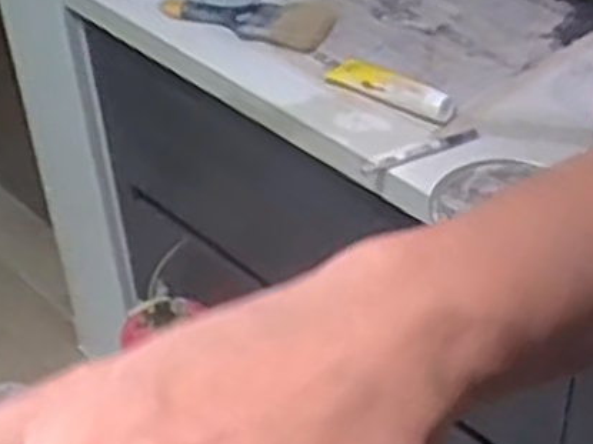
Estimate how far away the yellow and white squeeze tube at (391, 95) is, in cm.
118.4
